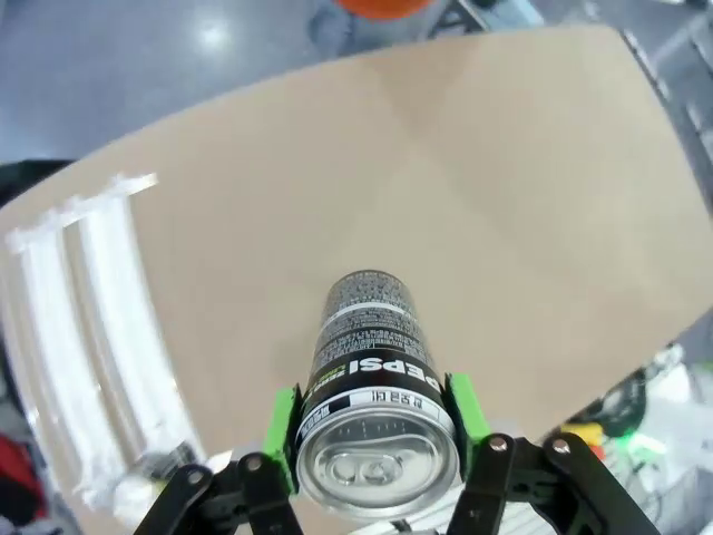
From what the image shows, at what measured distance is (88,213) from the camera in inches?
17.62

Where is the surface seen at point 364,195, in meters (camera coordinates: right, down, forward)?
(0.009, -0.096, 0.490)

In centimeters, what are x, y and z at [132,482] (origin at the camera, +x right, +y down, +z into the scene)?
(-28.9, 26.7, 41.5)

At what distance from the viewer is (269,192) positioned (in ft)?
1.572

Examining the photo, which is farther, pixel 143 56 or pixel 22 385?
pixel 143 56

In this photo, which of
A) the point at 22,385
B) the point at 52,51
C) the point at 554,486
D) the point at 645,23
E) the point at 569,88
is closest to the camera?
the point at 554,486

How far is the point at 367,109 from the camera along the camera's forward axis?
50.3 centimetres

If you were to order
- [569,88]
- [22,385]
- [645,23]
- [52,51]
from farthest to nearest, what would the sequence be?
[645,23]
[52,51]
[569,88]
[22,385]

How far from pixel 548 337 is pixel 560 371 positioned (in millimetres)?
53

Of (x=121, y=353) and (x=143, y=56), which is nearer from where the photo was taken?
(x=121, y=353)

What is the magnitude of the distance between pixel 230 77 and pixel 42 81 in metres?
0.834

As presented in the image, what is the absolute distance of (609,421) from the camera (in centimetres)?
60.1

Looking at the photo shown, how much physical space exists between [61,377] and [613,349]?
0.767m

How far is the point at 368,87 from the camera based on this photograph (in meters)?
0.508

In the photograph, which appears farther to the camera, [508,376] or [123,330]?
[508,376]

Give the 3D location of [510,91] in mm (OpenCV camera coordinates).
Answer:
(227, -269, 529)

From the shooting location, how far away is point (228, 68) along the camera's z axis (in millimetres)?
1210

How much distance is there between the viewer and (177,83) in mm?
1188

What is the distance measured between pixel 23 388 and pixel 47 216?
9.67 inches

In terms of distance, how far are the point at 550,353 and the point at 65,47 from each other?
1.905 meters

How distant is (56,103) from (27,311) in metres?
1.210

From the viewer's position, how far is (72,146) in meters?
1.132

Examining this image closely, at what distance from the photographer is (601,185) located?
526 mm
